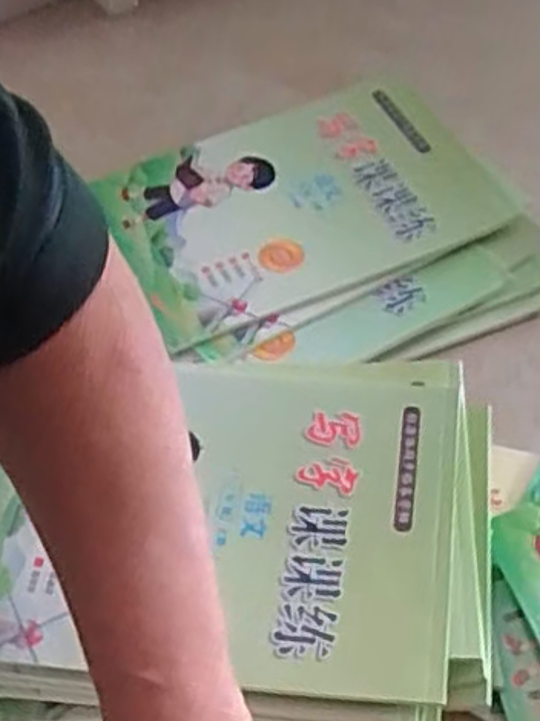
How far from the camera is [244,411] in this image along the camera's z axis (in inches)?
21.18

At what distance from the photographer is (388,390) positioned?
1.766 feet

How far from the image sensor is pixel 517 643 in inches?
18.26

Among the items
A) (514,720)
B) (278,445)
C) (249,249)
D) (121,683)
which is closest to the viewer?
(121,683)

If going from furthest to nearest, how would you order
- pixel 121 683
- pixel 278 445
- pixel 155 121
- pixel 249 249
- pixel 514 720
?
pixel 155 121 → pixel 249 249 → pixel 278 445 → pixel 514 720 → pixel 121 683

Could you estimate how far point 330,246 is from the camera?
0.657 metres

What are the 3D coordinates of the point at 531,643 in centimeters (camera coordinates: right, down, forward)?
(13.3, 14.4, 46.1)

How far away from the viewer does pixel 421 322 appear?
624 mm

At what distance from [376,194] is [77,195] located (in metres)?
0.389

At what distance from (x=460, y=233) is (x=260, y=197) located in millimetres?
145

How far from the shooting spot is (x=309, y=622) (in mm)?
453

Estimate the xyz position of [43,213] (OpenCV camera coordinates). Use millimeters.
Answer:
(-70, -45, 299)

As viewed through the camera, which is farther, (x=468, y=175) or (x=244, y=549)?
(x=468, y=175)

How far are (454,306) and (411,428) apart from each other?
136 millimetres

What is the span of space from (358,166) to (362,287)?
4.47 inches

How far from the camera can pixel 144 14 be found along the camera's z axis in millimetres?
905

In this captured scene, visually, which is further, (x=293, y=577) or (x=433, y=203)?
(x=433, y=203)

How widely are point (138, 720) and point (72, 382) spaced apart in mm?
112

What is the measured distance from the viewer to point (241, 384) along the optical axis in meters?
0.555

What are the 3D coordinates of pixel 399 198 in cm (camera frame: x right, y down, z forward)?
(9.2, -11.2, 67.5)

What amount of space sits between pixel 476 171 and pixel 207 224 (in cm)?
19.9

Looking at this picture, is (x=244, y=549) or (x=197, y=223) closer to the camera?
(x=244, y=549)

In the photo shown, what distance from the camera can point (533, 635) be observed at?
46.1 centimetres
